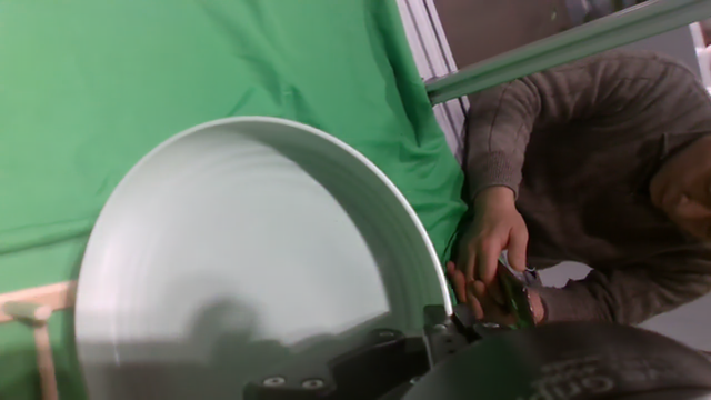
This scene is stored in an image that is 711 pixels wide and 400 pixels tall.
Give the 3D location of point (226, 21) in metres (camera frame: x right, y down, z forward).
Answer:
(-0.138, -0.183, 0.511)

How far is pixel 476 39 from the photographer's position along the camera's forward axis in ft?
6.410

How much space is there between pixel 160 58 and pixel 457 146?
47.9cm

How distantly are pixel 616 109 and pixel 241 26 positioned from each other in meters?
0.647

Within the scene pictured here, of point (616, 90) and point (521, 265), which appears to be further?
point (616, 90)

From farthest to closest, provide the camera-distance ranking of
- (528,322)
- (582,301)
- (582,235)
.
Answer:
1. (582,235)
2. (582,301)
3. (528,322)

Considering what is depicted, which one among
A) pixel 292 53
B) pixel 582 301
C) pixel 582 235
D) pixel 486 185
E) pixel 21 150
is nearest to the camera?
pixel 21 150

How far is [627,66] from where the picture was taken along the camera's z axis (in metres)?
0.836

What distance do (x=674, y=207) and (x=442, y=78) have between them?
433 millimetres

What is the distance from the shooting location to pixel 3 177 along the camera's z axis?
0.364 metres

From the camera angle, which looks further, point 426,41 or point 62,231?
point 426,41

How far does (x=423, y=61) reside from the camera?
75.7 centimetres

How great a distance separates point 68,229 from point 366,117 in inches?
14.44

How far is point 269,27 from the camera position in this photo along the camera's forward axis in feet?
1.795

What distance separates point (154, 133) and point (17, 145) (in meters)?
0.104

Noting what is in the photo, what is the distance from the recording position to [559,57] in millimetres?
558

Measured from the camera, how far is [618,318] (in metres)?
0.906

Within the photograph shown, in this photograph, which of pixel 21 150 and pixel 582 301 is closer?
pixel 21 150

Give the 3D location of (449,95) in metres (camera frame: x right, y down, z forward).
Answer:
(0.114, -0.141, 0.660)

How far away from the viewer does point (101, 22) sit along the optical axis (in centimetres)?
42.7

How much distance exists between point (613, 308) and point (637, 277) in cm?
7.3

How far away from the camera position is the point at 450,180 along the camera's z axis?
0.761 metres

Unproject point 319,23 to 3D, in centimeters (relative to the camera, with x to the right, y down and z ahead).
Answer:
(-5.2, -21.3, 60.4)
